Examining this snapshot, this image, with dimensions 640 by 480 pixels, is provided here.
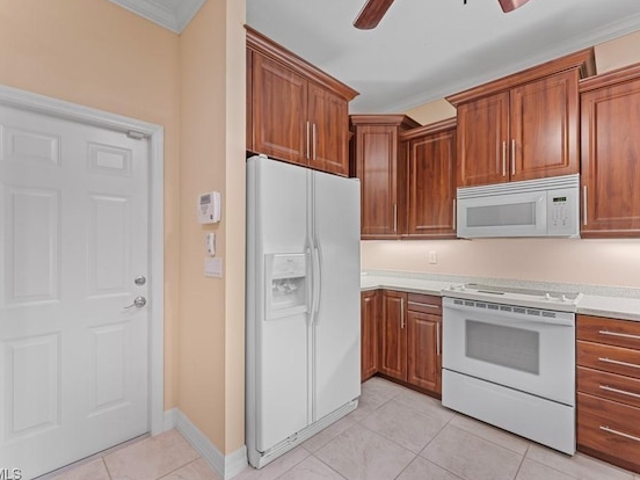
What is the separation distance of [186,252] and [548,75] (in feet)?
9.35

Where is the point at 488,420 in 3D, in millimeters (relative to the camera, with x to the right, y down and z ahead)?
(1208, 1295, 2273)

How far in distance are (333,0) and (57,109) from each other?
1827 millimetres

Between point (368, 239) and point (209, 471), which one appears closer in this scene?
point (209, 471)

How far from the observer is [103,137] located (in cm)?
193

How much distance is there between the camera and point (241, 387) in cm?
185

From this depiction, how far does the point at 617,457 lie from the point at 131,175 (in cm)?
342

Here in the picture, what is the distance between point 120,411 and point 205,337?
0.79 metres

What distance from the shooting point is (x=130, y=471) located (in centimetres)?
177

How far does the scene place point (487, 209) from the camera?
100 inches

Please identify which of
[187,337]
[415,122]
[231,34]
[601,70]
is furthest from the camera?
[415,122]

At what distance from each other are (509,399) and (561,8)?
8.85 feet

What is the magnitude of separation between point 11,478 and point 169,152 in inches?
81.1

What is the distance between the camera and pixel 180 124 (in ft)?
7.28

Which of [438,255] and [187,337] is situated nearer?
[187,337]

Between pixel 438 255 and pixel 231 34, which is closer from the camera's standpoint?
pixel 231 34

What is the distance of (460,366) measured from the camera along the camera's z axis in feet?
7.95

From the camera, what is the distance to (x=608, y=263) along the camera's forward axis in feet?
7.73

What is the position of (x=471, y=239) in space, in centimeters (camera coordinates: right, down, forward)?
(141, 0, 296)

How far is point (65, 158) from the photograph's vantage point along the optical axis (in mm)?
1793

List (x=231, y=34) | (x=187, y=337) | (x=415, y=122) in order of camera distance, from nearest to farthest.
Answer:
(x=231, y=34)
(x=187, y=337)
(x=415, y=122)

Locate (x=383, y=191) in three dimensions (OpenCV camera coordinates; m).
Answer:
(0.63, -0.48, 3.15)

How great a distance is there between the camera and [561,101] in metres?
2.24
